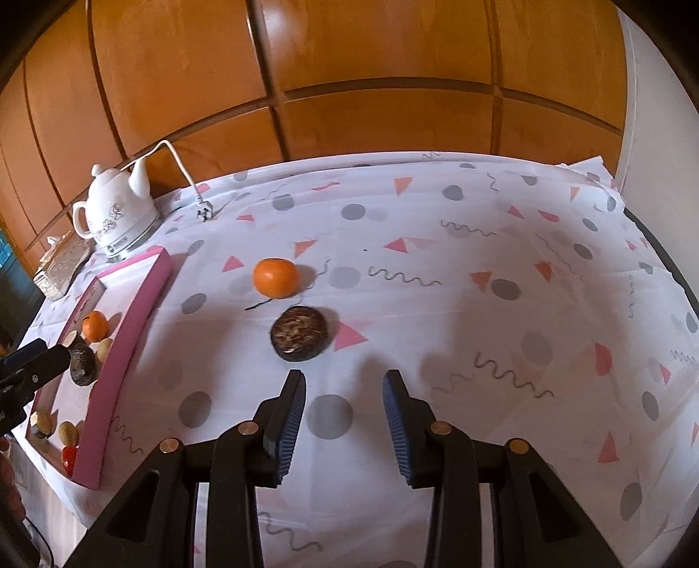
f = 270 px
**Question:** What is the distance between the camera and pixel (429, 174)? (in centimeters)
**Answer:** 31.7

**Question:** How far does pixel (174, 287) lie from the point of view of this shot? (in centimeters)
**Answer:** 27.2

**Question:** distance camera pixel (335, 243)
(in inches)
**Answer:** 11.4

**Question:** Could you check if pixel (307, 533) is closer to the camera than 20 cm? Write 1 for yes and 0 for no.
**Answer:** 1

